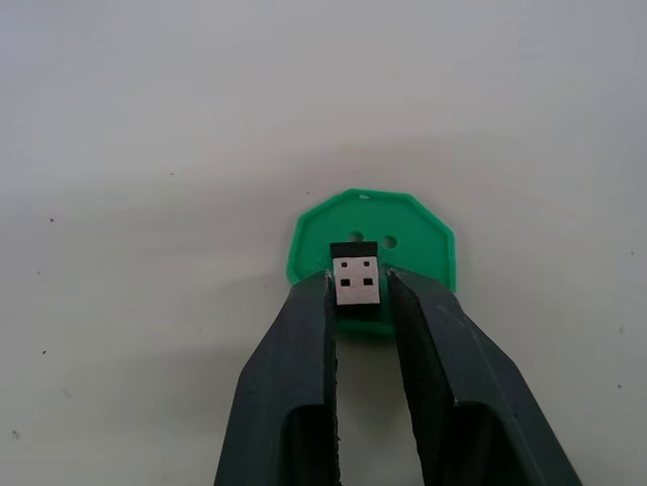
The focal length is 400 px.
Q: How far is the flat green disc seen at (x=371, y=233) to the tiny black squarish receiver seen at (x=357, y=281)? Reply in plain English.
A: The direct distance between the flat green disc seen at (x=371, y=233) and the tiny black squarish receiver seen at (x=357, y=281) works out to 0.023 metres.
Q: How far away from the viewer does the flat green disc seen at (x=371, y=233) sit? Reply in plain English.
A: The depth at the flat green disc seen at (x=371, y=233) is 0.119 metres.
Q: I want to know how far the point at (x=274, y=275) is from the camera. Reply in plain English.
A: The point at (x=274, y=275) has a depth from the camera of 0.120 metres.
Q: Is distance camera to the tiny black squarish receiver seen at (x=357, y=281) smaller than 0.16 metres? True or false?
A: True
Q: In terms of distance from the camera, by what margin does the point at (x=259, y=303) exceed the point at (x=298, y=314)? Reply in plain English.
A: Relative to the camera, the point at (x=259, y=303) is deeper than the point at (x=298, y=314) by 0.040 metres.
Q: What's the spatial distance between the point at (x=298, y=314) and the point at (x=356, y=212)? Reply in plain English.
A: The Euclidean distance from the point at (x=298, y=314) to the point at (x=356, y=212) measures 0.056 metres.
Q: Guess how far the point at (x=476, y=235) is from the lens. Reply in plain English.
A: The distance from the camera to the point at (x=476, y=235) comes out to 0.126 metres.
